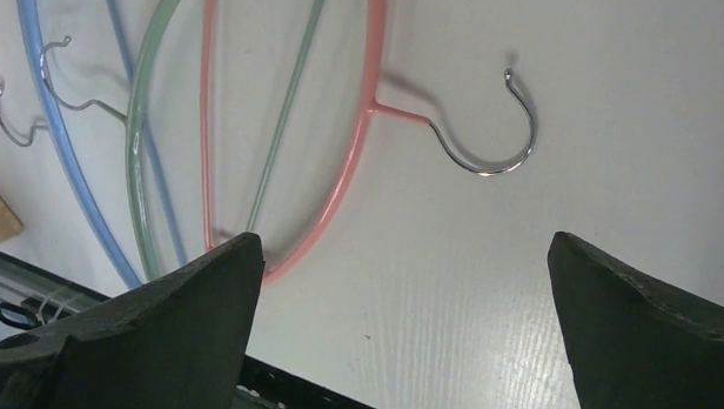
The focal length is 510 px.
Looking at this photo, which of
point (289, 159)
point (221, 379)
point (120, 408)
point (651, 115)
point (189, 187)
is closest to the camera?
point (120, 408)

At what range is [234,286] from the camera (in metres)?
0.13

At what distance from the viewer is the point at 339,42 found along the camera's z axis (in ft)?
0.86

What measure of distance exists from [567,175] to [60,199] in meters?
0.44

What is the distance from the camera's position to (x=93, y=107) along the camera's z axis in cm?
39.5

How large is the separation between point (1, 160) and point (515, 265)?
48.7 cm

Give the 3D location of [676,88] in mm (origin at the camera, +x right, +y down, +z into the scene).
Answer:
(126, -46, 190)

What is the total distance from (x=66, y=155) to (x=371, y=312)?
0.30 meters

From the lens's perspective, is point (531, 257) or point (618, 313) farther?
point (531, 257)

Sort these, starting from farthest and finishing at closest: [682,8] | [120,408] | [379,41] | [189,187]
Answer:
[189,187] > [379,41] > [682,8] > [120,408]

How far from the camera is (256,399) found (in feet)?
1.50

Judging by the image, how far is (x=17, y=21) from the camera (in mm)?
398

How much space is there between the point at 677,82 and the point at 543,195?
77 millimetres

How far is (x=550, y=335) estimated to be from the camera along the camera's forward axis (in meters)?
0.27

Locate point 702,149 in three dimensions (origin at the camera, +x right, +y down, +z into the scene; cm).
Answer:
(14.0, -2.2, 19.5)

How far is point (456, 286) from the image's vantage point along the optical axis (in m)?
0.29

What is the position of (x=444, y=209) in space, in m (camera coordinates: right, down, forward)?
(0.046, 0.003, 0.273)

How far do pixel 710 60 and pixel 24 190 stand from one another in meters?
0.56

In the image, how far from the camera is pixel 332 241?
328 millimetres

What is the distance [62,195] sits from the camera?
0.48 m

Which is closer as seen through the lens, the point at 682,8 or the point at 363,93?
the point at 682,8

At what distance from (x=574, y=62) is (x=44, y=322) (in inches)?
23.79

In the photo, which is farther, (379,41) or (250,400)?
(250,400)
